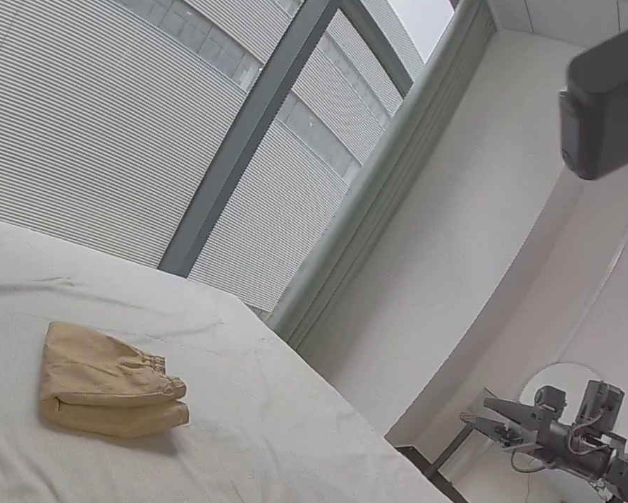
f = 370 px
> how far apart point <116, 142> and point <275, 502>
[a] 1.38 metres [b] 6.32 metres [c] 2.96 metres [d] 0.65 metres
[a] 1.38 metres
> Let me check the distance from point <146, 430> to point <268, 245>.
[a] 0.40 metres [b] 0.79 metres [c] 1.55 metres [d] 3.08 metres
[c] 1.55 metres
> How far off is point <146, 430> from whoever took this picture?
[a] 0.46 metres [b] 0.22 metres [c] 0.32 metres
[a] 0.46 metres
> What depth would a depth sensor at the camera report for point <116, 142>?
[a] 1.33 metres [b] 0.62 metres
[a] 1.33 metres
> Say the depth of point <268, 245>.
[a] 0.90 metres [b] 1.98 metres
[b] 1.98 metres
